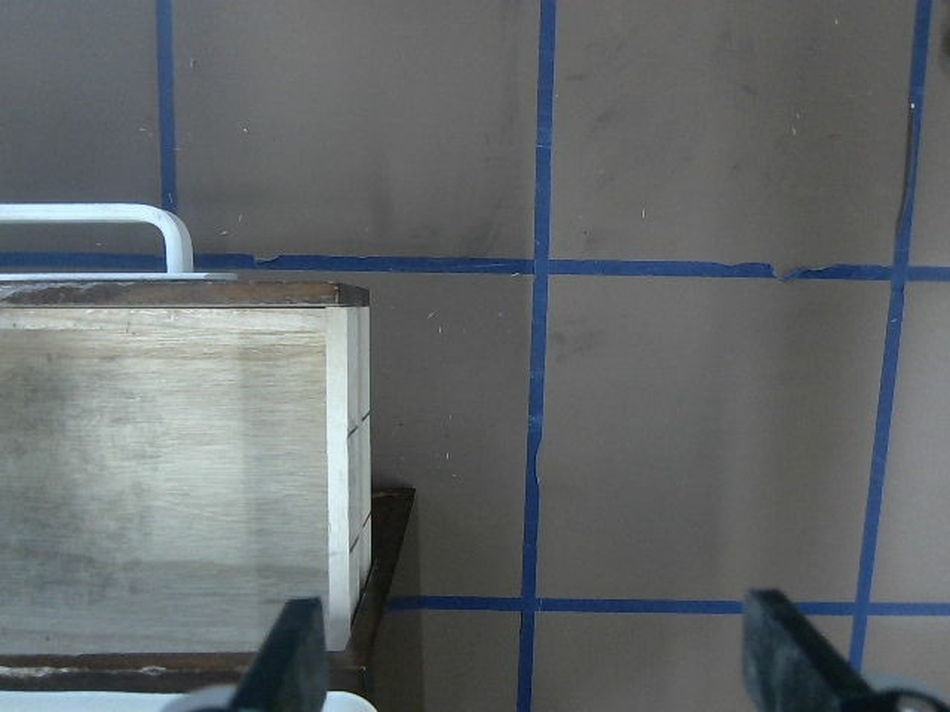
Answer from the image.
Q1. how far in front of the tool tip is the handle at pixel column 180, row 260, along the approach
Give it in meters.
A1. 0.153 m

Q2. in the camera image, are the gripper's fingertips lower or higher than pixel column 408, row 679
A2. higher

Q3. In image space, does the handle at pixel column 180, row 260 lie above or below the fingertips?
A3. above

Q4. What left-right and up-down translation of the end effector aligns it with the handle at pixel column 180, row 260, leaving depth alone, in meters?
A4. left: 0.145 m / up: 0.086 m

